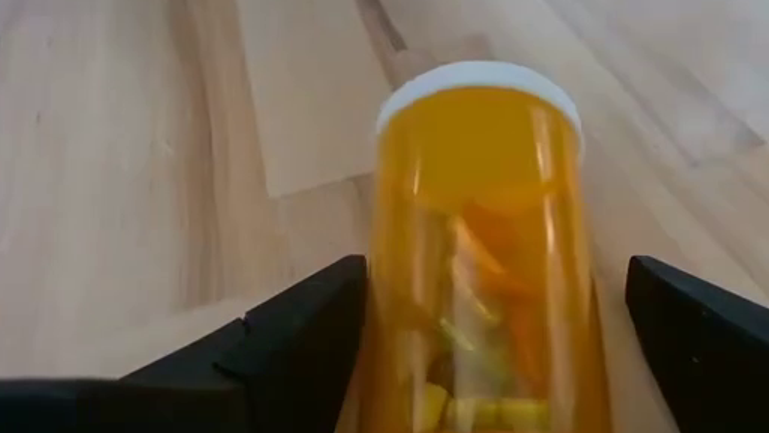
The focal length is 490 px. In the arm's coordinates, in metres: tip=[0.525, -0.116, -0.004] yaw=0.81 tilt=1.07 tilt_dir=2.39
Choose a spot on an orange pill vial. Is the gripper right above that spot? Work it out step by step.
Orange pill vial: pixel (485, 388)
Where the gripper would land: (504, 270)
Error right in the image: about -0.006 m
Error up in the image: about -0.029 m
Image right, in the arm's axes = (cos(yaw), sin(yaw)) = (cos(0.81), sin(0.81)) = (0.689, 0.724)
Image up, in the arm's axes = (-sin(yaw), cos(yaw)) = (-0.724, 0.689)
Move = error right * image right + error up * image up = -0.006 * (0.689, 0.724) + (-0.029) * (-0.724, 0.689) = (0.017, -0.024) m
Goal = tip + move = (0.525, -0.116) + (0.017, -0.024) = (0.542, -0.140) m
Distance to move = sqrt(0.017^2 + (-0.024)^2) = 0.029 m
Lined up (within 0.02 m)? 0.029 >= 0.02, so no
